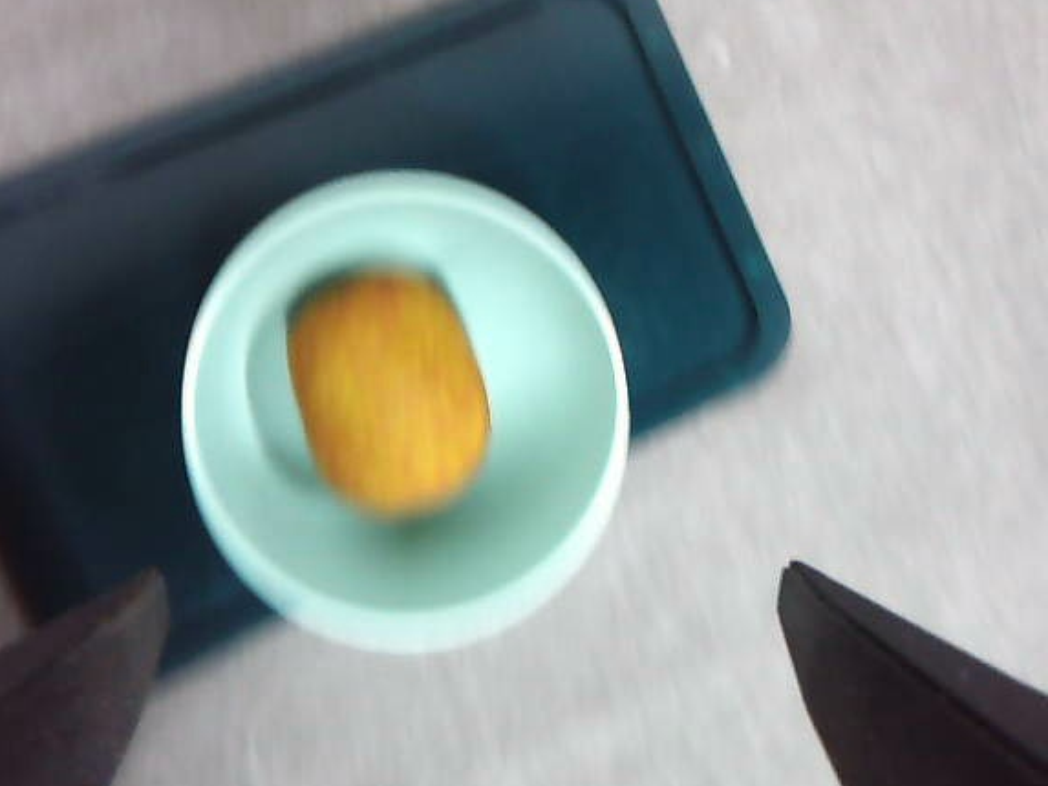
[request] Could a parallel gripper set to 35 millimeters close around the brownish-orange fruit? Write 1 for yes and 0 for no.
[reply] 0
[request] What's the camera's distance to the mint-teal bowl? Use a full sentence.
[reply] The photo places the mint-teal bowl at a depth of 239 millimeters.
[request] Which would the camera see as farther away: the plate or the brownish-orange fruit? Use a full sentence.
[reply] Of the plate and the brownish-orange fruit, the more remote from the camera is the plate.
